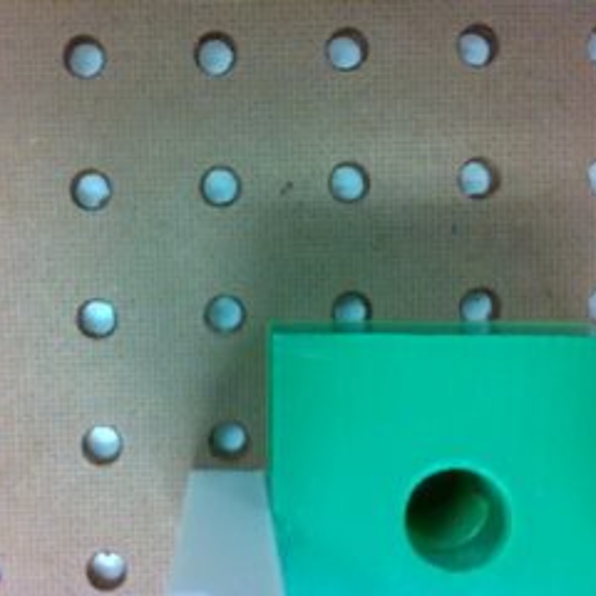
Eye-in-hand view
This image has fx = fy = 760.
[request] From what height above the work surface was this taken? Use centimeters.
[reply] 14.8 centimetres
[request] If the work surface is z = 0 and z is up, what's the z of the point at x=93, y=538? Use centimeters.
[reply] 0.0 centimetres
